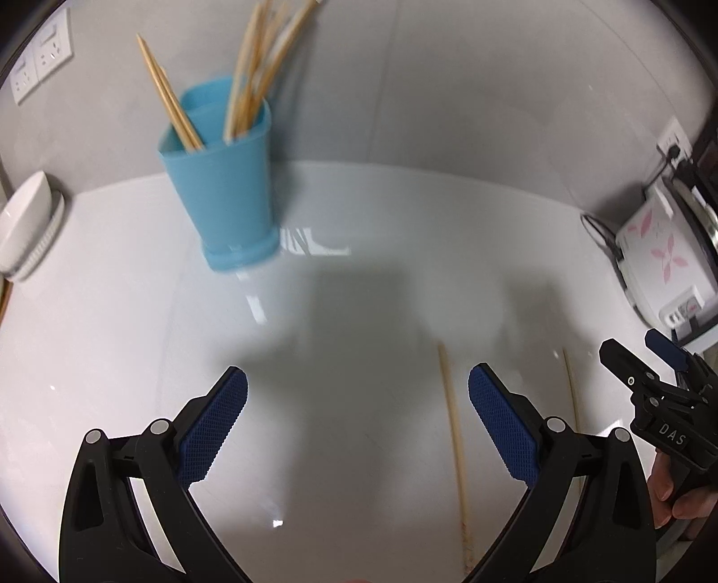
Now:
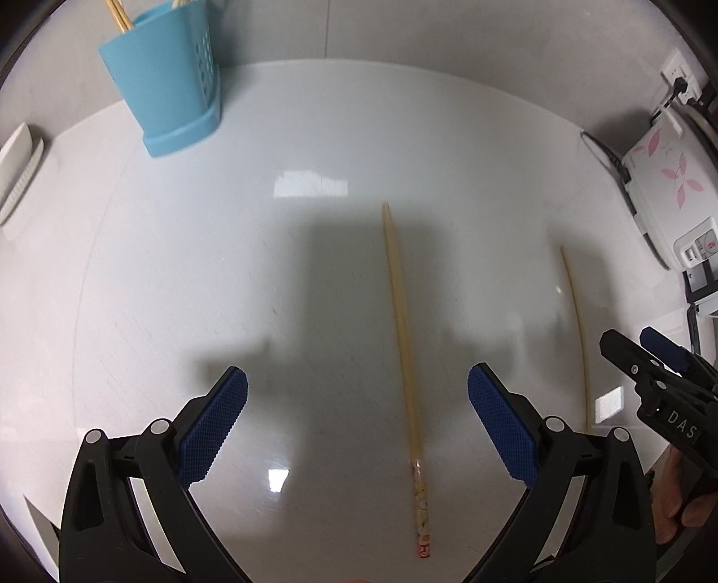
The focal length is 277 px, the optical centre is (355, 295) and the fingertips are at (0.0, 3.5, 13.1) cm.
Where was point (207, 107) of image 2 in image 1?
[270, 229]
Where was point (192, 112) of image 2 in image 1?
[256, 235]
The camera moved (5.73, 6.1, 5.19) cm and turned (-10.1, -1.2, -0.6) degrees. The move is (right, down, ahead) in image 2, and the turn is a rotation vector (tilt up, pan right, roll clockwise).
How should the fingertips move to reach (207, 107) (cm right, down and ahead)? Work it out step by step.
Same point in image 1: (270, 229)
Lens distortion: too large to triangulate
Depth ≈ 17.7 cm
Right of the camera ≈ -13.2 cm
Down from the camera ≈ -16.8 cm
Offset = (right, down, depth) - fingertips = (-13.2, -16.8, 17.7) - (0.0, 3.5, 13.1) = (-13.2, -20.3, 4.6) cm
Between the fingers? no
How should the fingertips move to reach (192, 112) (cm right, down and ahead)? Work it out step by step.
Same point in image 1: (256, 235)
Lens distortion: too large to triangulate
Depth ≈ 16.6 cm
Right of the camera ≈ -14.0 cm
Down from the camera ≈ -15.7 cm
Offset = (right, down, depth) - fingertips = (-14.0, -15.7, 16.6) - (0.0, 3.5, 13.1) = (-14.0, -19.2, 3.5) cm
Between the fingers? no
